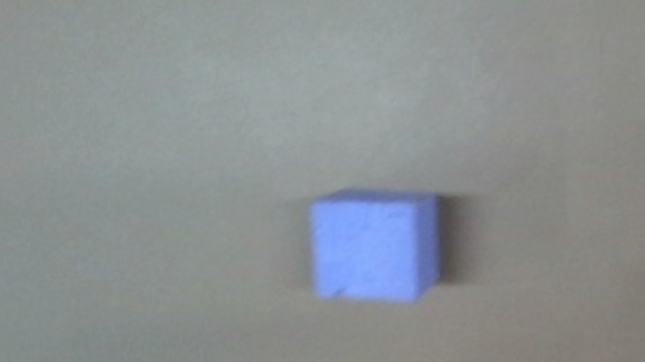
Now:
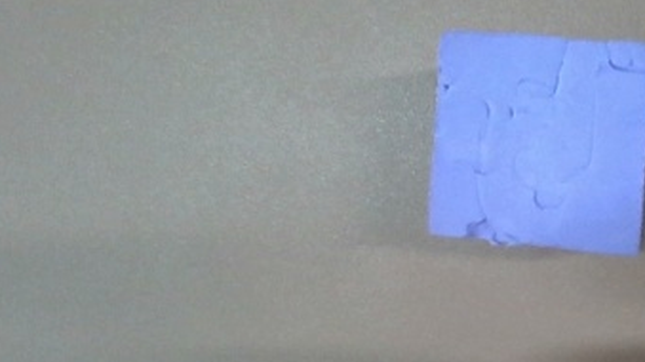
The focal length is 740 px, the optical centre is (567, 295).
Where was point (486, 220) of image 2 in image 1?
[343, 288]
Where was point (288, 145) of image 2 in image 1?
[246, 237]
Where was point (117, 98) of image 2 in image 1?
[147, 214]
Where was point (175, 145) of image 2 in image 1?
[183, 239]
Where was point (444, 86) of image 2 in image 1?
[317, 228]
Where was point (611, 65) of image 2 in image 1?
[394, 215]
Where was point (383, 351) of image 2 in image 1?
[309, 344]
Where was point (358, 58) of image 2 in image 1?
[279, 189]
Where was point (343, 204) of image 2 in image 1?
[279, 267]
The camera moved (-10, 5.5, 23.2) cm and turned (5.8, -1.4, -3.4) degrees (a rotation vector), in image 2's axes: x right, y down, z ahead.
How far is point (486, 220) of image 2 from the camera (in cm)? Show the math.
In image 1: (343, 288)
Lens distortion: small
Without the rotation = (343, 288) rotated by (-5.8, 1.4, 3.4) degrees = (360, 350)
Shift in y = 350 - 220 = 130 px
Pixels from centre = 350 - 295 = 55 px
Depth = (focal length × move down - pixels from centre × move ahead) / shift = (740 × 5.5 - 55 × 23.2) / 130 = (4070 - 1276) / 130 = 2794 / 130 = 21.5 cm
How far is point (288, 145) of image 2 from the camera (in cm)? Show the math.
In image 1: (246, 237)
Lens distortion: small
Without the rotation = (246, 237) rotated by (-5.8, 1.4, 3.4) degrees = (270, 294)
Shift in y = 294 - 145 = 149 px
Pixels from centre = 294 - 295 = -1 px
Depth = (focal length × move down - pixels from centre × move ahead) / shift = (740 × 5.5 - (-1) × 23.2) / 149 = (4070 - (-23.2)) / 149 = 4093.2 / 149 = 27.5 cm
